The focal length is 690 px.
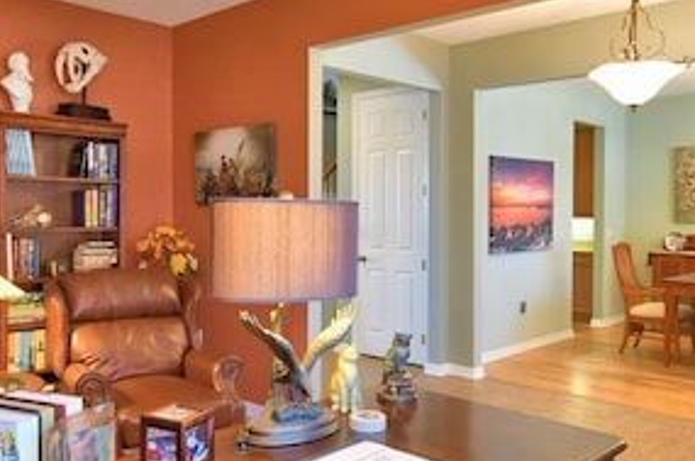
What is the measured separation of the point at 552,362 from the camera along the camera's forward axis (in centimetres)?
609

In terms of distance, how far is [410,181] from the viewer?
5904mm

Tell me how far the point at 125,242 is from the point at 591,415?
332cm

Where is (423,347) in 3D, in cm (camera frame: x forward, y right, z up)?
(587, 62, -98)

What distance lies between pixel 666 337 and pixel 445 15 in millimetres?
3974

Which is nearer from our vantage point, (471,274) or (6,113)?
(6,113)

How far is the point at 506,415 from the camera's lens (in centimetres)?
194

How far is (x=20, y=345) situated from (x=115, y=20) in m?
2.26

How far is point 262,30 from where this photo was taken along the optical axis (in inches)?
171

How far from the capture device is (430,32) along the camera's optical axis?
5.40 meters

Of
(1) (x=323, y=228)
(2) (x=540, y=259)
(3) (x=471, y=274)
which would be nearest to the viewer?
(1) (x=323, y=228)

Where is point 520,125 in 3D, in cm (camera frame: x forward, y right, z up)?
(634, 155, 95)

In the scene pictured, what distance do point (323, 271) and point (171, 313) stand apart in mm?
2447

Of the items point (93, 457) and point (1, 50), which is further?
point (1, 50)

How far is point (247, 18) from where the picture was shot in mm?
4424

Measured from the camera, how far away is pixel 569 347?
6.70 m

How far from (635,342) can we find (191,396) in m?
4.94

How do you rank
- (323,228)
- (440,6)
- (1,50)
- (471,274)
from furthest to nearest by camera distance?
(471,274)
(1,50)
(440,6)
(323,228)

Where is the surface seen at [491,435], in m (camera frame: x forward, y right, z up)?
(1.76, 0.36, -0.51)

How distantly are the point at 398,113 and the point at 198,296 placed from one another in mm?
2817

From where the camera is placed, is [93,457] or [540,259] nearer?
[93,457]

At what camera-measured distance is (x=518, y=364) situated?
19.7ft

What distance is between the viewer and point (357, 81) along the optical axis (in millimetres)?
6161
